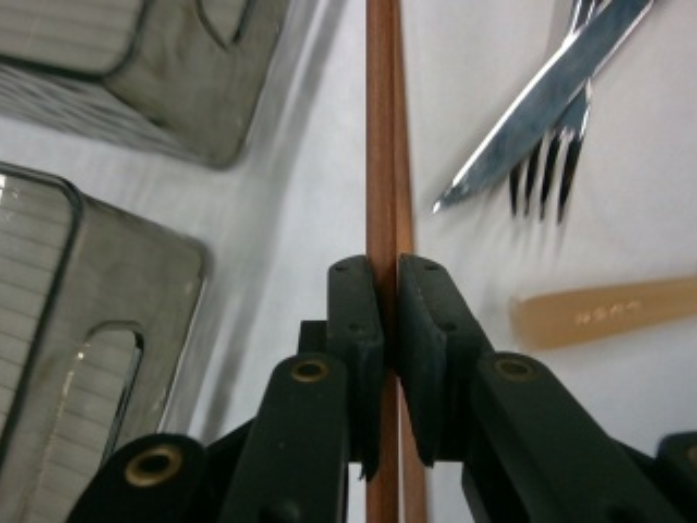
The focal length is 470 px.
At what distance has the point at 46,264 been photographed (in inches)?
4.66

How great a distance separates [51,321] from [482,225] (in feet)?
0.45

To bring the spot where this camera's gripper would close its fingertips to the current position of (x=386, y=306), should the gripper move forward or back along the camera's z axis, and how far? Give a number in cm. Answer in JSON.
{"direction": "back", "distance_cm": 2.0}

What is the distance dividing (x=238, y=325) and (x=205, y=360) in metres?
0.02

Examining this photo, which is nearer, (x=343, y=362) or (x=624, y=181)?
(x=343, y=362)

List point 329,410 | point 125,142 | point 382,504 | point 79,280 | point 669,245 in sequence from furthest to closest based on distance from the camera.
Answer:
point 125,142, point 669,245, point 79,280, point 382,504, point 329,410

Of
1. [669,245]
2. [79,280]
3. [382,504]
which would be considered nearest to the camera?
[382,504]

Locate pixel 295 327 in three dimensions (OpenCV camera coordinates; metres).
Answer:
(-0.020, 0.025, 0.180)

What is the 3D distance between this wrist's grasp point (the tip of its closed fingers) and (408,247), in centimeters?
6.4

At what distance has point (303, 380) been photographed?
68 millimetres

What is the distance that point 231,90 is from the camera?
17.3 centimetres

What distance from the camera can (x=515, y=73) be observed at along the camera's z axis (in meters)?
0.18

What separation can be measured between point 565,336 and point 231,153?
0.14 metres

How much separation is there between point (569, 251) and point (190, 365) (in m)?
0.15

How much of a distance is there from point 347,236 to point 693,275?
0.385ft

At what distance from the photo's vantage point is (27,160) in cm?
21.3

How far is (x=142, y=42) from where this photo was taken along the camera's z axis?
0.398 feet

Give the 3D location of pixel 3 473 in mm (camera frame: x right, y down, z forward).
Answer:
(-82, 51, 111)

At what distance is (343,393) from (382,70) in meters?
0.06

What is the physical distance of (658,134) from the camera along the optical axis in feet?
0.55

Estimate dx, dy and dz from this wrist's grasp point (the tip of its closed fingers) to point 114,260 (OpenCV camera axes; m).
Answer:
(-0.074, -0.008, 0.018)

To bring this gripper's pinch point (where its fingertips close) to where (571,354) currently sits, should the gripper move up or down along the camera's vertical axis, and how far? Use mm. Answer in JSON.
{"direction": "down", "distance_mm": 24}

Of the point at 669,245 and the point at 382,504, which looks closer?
the point at 382,504

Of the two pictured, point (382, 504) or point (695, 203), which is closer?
point (382, 504)

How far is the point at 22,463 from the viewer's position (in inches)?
4.59

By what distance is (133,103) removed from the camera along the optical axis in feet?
0.44

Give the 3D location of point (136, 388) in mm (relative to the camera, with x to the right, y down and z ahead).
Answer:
(-71, 43, 157)
